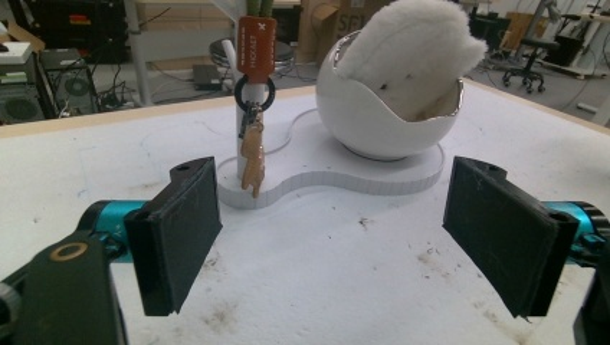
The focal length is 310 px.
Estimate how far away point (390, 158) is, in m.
0.295
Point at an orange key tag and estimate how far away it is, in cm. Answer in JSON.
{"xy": [256, 43], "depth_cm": 18.8}
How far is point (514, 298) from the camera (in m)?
0.075
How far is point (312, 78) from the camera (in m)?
2.577
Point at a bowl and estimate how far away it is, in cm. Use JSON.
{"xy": [389, 115], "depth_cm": 24.9}
